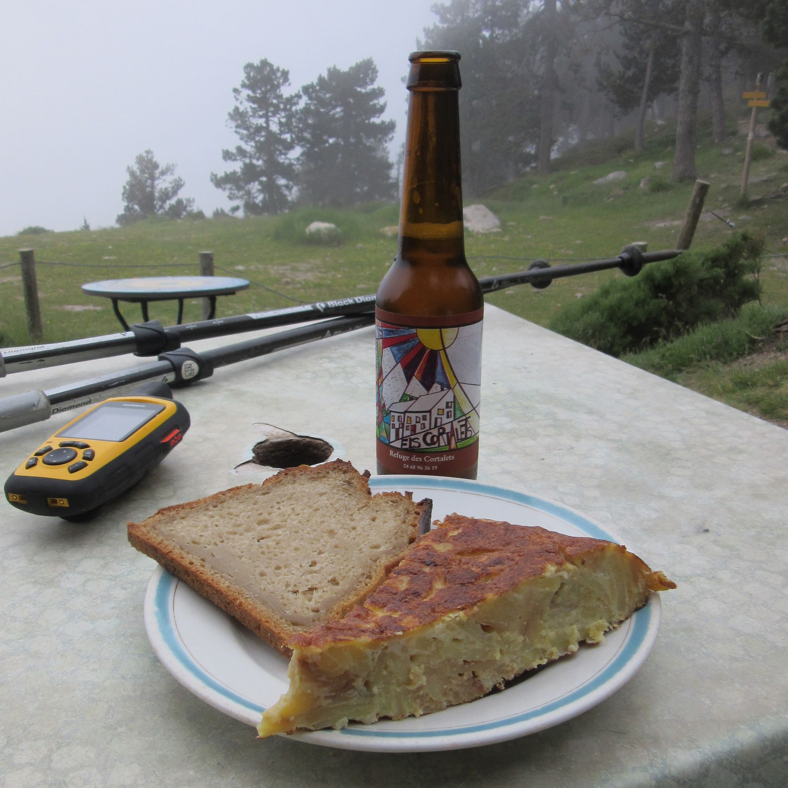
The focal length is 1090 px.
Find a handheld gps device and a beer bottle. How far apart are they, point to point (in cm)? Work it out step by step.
Handheld gps device: at (99, 454), depth ≈ 59.3 cm
Beer bottle: at (428, 297), depth ≈ 55.8 cm
Gap in the image plane ≈ 19.7 cm
Depth gap = 59.3 - 55.8 = 3.5 cm
Total distance = √(gap in the image plane² + depth gap²) = √(19.7² + 3.5²) = 20.0 cm
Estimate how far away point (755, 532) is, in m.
0.597
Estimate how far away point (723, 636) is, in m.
0.501
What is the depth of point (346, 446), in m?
0.723
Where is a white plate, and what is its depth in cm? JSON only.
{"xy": [468, 724], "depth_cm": 40.6}
